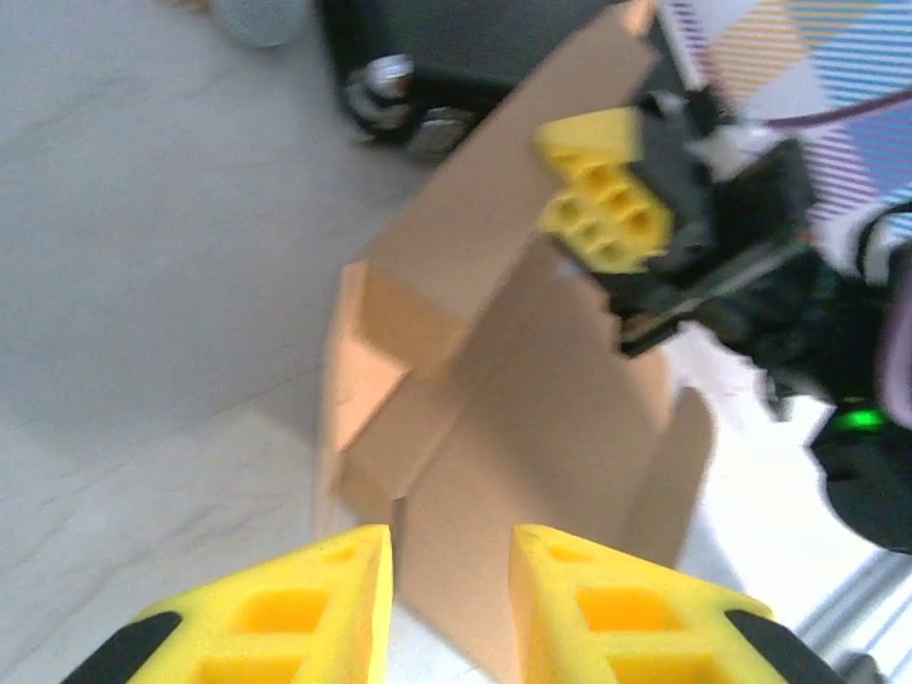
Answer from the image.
**how much distance between gripper fingers and the box at pixel column 486, row 409
Options: 536 millimeters | 789 millimeters | 248 millimeters | 364 millimeters**
248 millimeters

